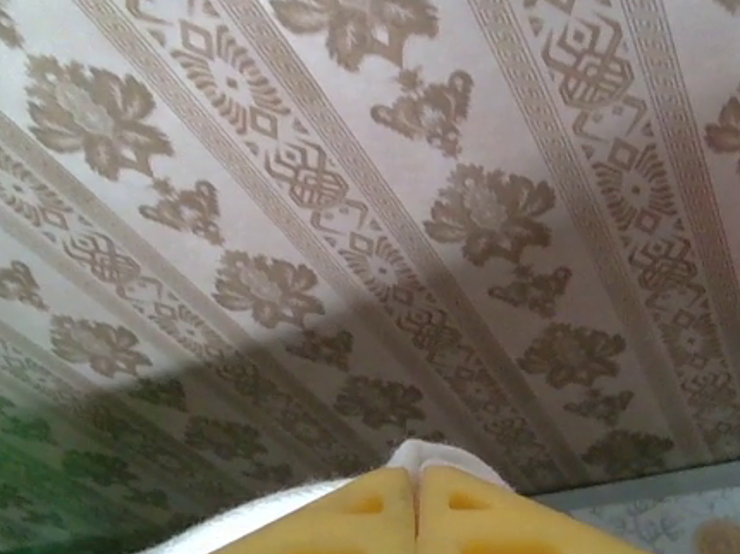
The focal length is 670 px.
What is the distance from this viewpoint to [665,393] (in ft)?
1.456

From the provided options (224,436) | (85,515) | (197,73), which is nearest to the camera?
(197,73)

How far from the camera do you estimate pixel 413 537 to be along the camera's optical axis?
72 mm

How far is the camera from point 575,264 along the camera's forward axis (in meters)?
0.359

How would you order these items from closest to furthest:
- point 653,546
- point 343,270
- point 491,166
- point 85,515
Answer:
point 491,166 → point 343,270 → point 653,546 → point 85,515

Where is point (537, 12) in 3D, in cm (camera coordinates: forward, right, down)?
(25.4, 6.5, -10.3)

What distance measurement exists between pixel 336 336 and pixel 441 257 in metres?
0.100

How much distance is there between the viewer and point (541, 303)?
385mm

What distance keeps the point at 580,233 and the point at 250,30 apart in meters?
0.189

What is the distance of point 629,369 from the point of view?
42.7cm

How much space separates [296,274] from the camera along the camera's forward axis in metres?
0.385

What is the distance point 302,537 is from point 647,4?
246 millimetres

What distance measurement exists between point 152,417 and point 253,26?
348 millimetres

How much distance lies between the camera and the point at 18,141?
0.328 m

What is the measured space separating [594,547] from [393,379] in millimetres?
392

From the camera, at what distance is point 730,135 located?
0.941ft

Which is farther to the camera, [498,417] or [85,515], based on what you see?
[85,515]

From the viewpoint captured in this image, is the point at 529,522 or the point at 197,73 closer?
the point at 529,522

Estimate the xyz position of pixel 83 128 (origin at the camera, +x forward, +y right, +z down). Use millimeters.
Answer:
(319, -134, -70)

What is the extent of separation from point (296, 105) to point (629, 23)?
143 millimetres

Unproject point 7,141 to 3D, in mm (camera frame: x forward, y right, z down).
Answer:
(329, -175, -65)

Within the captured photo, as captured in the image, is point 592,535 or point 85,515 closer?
point 592,535

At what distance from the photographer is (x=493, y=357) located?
0.429m
